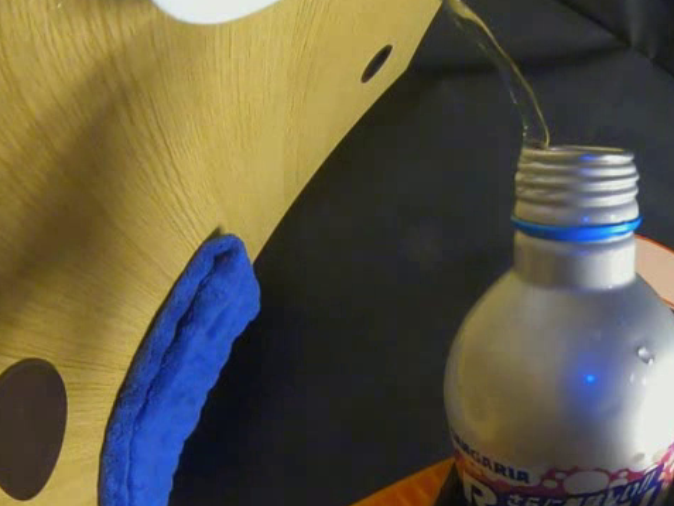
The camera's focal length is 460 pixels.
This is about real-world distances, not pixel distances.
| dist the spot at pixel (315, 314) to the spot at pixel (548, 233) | 40.9 centimeters |
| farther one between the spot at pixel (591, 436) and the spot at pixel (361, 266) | the spot at pixel (361, 266) |
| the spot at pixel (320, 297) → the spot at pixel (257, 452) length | 19.4 centimeters |
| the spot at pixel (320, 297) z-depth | 48.3 centimeters |
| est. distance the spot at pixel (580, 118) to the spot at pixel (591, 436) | 62.3 centimeters |
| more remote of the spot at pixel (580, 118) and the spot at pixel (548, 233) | the spot at pixel (580, 118) |
